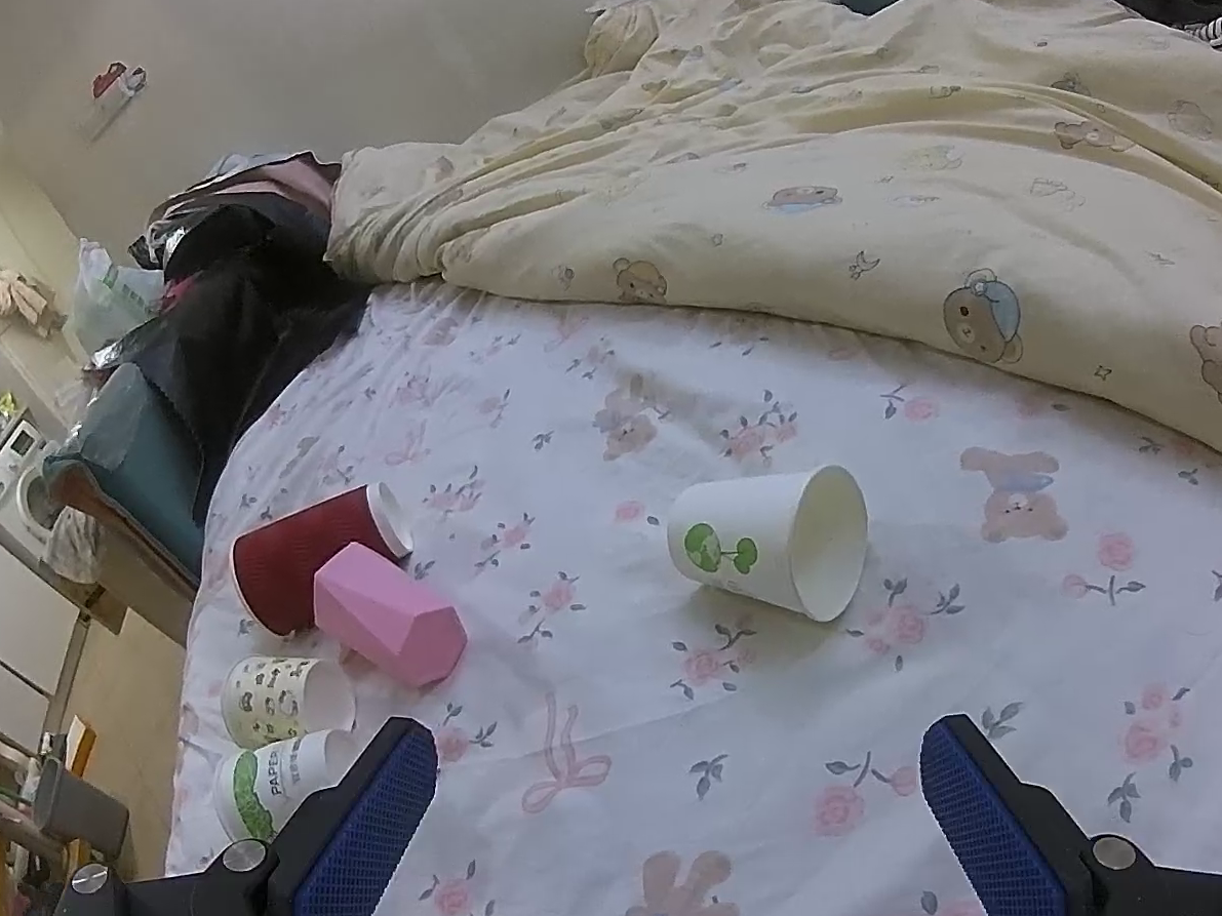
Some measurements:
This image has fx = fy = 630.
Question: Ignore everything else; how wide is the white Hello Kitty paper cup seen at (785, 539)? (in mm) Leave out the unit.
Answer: 58

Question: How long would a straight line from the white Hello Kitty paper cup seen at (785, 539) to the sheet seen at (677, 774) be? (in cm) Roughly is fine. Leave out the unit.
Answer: 12

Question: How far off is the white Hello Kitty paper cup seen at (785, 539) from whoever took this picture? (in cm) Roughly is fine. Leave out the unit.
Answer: 26

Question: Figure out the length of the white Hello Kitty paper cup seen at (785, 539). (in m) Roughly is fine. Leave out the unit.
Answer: 0.09

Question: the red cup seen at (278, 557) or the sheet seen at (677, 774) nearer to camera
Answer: sheet

